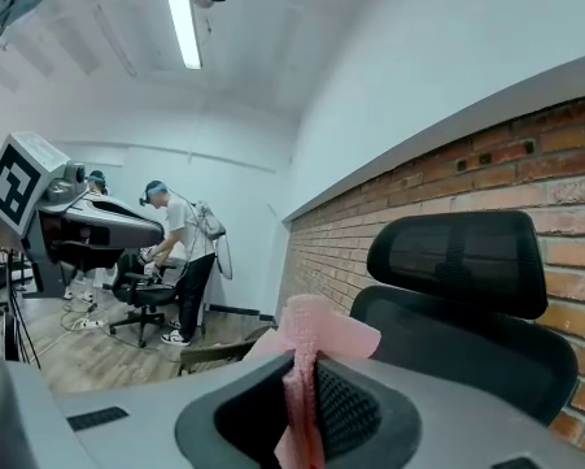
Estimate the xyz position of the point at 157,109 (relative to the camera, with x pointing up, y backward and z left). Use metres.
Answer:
(2.197, -2.775, 2.349)

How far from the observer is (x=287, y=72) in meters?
2.42

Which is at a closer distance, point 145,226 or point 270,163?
point 145,226

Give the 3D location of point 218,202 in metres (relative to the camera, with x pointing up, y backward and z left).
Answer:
(0.516, -2.978, 1.157)

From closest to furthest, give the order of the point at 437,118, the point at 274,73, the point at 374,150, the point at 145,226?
the point at 145,226
the point at 437,118
the point at 374,150
the point at 274,73

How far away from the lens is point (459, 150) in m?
0.48

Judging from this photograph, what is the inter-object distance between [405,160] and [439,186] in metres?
0.18

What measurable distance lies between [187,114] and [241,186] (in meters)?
1.62

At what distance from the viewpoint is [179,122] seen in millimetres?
2865

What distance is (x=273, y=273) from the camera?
297.1cm

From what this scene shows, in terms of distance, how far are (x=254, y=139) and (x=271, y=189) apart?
89.6 centimetres

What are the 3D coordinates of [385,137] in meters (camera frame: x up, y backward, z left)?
(0.383, -0.676, -0.356)

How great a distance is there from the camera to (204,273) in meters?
1.94

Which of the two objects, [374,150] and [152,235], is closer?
[152,235]

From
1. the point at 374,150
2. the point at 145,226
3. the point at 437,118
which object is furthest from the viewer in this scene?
the point at 374,150

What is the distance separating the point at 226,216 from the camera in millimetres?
2988

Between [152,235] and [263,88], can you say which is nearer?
[152,235]

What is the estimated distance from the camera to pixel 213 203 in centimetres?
296.4

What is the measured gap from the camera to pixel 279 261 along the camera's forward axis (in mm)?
2990

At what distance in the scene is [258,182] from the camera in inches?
122.02

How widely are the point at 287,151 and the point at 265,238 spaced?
4.948ft

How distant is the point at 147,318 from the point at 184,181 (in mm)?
2083

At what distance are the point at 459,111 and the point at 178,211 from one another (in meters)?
2.15
